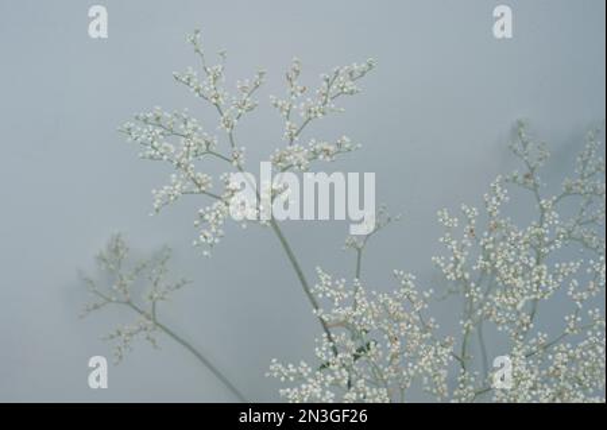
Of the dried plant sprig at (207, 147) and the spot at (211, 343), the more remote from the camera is the spot at (211, 343).
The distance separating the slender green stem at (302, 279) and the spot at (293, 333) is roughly 9.0 centimeters.
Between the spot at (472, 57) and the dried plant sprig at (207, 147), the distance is 19.7 centimeters.
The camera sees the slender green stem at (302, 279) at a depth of 65.6 centimeters.
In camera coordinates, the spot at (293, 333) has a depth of 73.8 centimeters.
